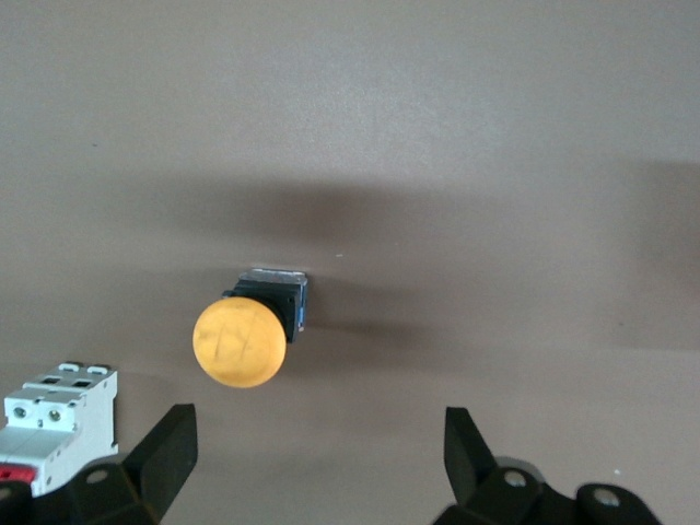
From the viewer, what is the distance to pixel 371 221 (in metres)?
0.242

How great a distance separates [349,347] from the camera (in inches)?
10.19

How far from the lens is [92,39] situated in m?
0.219

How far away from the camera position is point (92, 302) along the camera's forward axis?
250 mm

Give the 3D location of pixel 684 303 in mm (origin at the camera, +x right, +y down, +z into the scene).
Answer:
(202, 24, 255)

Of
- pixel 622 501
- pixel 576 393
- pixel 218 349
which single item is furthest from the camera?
pixel 576 393

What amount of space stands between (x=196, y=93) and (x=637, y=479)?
0.367m

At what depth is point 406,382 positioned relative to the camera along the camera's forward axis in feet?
0.867

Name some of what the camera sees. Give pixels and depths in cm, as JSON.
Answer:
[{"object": "yellow cap", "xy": [241, 341], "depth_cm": 17.2}]

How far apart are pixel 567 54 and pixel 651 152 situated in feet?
0.242

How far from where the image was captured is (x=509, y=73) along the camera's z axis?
225mm

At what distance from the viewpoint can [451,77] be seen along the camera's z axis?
0.739 feet

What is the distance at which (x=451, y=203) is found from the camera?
240 mm

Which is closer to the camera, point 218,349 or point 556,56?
point 218,349

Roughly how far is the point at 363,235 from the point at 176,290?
0.115m

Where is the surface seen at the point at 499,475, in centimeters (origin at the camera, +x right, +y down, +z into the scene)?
(3.7, 5.4, 10.7)

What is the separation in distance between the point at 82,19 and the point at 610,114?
11.24 inches

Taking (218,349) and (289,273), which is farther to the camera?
(289,273)
